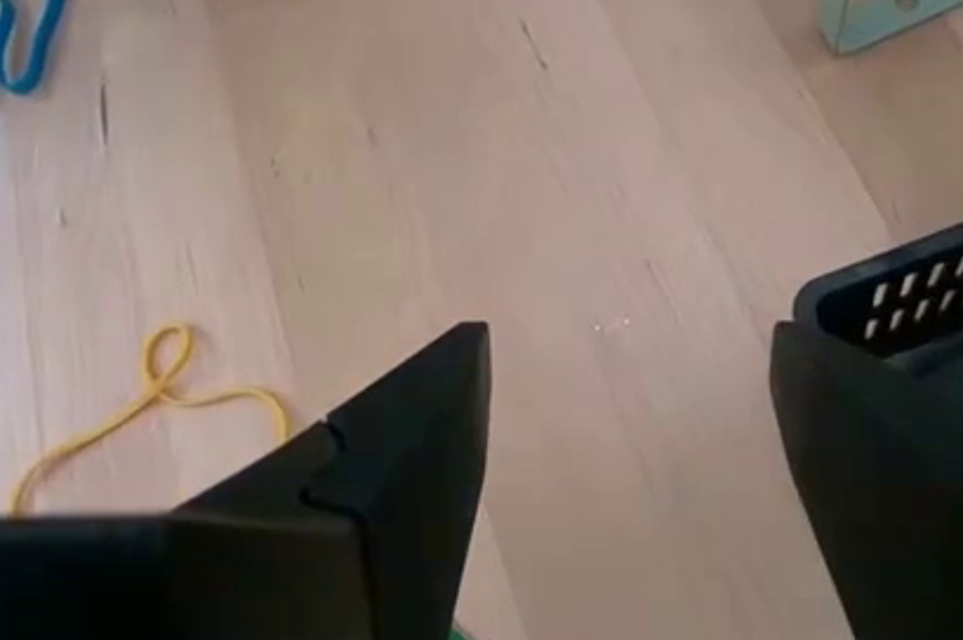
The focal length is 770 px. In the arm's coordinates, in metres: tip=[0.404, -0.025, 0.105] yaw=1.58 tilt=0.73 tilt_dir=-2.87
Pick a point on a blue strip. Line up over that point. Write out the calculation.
Blue strip: pixel (20, 85)
Where the gripper would land: (700, 427)
Offset right in the picture ≈ -0.265 m
Offset up in the picture ≈ 0.137 m
Picture right, in the arm's axes = (cos(yaw), sin(yaw)) = (cos(1.58), sin(1.58)) = (-0.009, 1.000)
Picture up, in the arm's axes = (-sin(yaw), cos(yaw)) = (-1.000, -0.009)
Move = offset right · picture right + offset up · picture up = -0.265 · (-0.009, 1.000) + 0.137 · (-1.000, -0.009) = (-0.135, -0.266) m
Goal = tip + move = (0.404, -0.025) + (-0.135, -0.266) = (0.269, -0.291) m
Distance to move = √((-0.135)² + (-0.266)²) = 0.298 m
Lined up already (within 0.02 m)? 0.298 ≥ 0.02, so no
